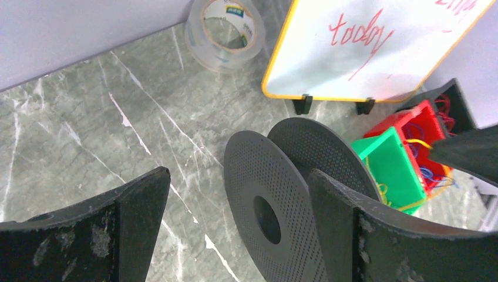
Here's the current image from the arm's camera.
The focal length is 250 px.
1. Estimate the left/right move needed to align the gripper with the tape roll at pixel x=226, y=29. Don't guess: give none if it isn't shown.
left by 3.2 centimeters
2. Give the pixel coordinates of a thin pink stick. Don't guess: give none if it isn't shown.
none
